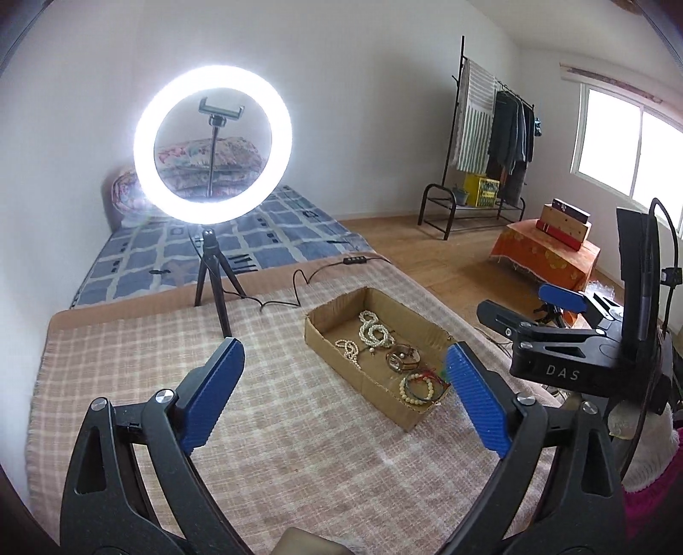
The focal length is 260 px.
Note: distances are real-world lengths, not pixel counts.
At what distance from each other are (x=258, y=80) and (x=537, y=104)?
3506 mm

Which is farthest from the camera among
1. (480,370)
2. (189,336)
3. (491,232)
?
(491,232)

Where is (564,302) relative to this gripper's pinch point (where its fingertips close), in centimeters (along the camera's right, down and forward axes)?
(21.3, -0.3, 5.3)

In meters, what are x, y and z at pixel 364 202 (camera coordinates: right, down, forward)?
(0.180, -0.538, 2.069)

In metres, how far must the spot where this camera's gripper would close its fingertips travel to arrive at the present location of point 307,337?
0.340

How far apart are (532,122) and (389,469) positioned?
2858mm

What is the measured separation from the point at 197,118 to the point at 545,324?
86.24 inches

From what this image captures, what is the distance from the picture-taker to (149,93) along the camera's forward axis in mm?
927

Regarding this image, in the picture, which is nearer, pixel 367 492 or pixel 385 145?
pixel 367 492

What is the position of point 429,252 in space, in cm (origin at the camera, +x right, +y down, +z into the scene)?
(58.8, -11.8, 170.8)

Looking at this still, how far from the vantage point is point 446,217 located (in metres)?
2.393

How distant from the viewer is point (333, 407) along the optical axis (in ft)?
1.170

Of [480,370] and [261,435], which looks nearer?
[480,370]

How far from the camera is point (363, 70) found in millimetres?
1472

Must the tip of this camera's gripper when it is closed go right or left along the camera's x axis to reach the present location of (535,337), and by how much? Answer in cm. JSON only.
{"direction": "right", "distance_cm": 11.8}

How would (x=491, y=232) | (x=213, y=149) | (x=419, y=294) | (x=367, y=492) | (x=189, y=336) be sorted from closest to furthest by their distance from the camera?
1. (x=367, y=492)
2. (x=213, y=149)
3. (x=189, y=336)
4. (x=419, y=294)
5. (x=491, y=232)

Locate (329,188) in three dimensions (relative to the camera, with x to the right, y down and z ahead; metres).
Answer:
(-0.092, -0.589, 1.865)

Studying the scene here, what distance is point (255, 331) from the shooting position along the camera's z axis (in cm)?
48.1

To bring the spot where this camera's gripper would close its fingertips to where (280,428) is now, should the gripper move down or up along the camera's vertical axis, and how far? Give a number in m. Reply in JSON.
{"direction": "down", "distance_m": 0.190}

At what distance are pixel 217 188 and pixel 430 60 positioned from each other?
2.008m

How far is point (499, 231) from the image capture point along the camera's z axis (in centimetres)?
234.9

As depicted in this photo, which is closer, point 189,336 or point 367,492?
point 367,492

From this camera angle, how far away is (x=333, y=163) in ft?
5.813

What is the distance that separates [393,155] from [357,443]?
206.1 centimetres

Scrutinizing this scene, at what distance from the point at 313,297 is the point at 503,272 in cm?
151.0

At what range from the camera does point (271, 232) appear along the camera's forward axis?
3.119ft

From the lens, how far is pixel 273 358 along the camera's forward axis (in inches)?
16.93
